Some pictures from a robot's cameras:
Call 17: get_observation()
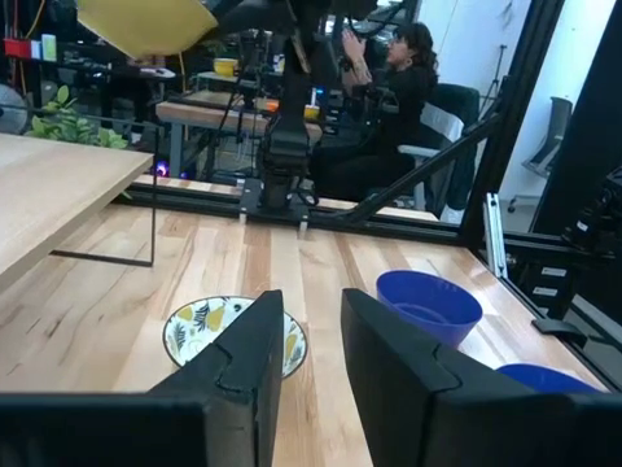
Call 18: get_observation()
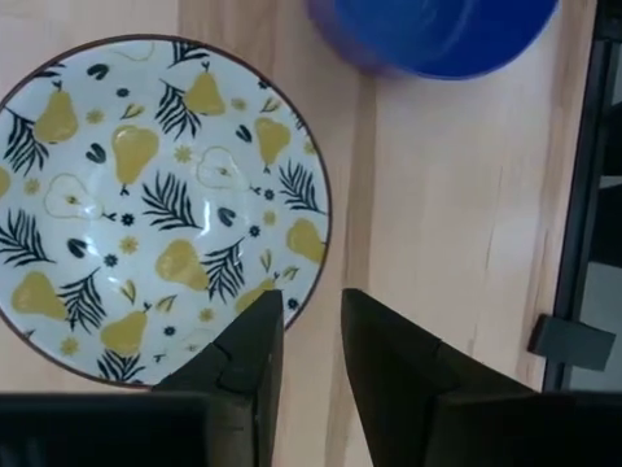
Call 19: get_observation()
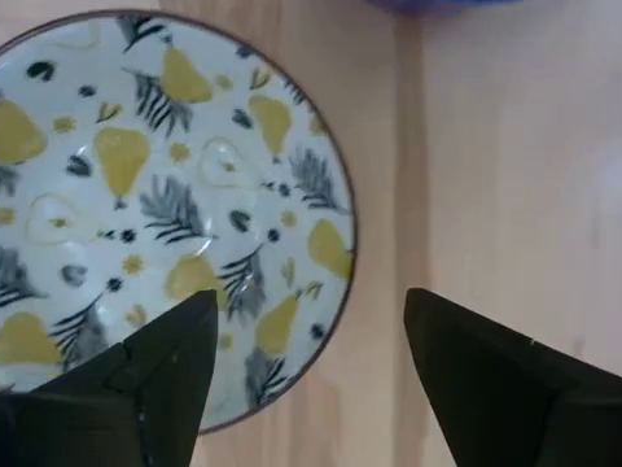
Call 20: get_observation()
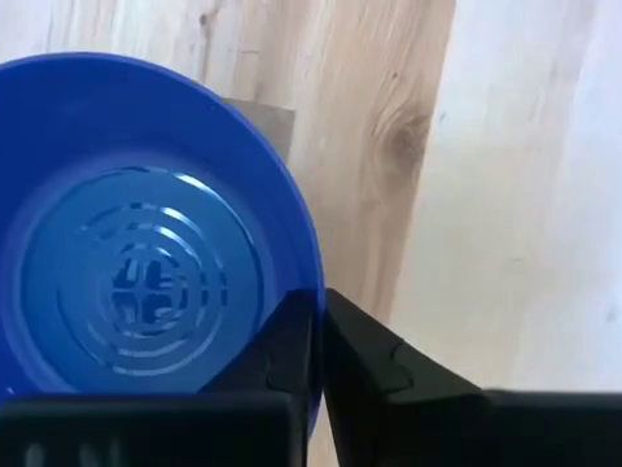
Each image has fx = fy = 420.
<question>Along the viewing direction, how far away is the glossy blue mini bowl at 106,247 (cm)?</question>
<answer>12.5cm.</answer>
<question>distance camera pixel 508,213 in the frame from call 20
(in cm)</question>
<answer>14.4cm.</answer>
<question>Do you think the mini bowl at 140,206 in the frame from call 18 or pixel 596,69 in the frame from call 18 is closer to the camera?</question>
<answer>The mini bowl at 140,206 in the frame from call 18.</answer>
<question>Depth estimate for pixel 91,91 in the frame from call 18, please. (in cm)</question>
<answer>14.5cm.</answer>
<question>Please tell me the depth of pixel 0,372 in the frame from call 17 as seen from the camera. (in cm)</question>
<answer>33.4cm.</answer>
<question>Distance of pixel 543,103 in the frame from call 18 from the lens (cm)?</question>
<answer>25.3cm.</answer>
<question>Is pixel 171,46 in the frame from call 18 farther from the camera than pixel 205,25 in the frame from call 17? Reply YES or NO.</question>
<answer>NO.</answer>
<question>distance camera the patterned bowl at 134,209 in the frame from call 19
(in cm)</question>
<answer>15.8cm.</answer>
